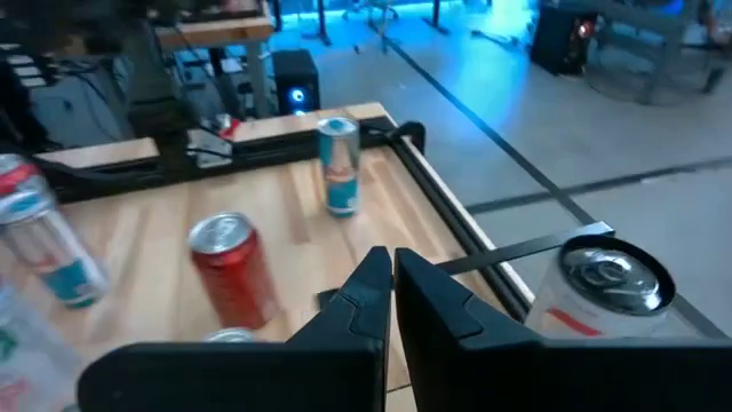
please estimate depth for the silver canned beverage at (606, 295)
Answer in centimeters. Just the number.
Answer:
18.0
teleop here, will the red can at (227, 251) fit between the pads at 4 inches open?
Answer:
Yes.
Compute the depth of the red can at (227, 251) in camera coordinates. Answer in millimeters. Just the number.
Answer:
324
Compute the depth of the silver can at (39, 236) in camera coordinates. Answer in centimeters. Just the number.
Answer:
36.4
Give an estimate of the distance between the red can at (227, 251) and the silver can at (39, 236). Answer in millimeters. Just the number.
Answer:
205
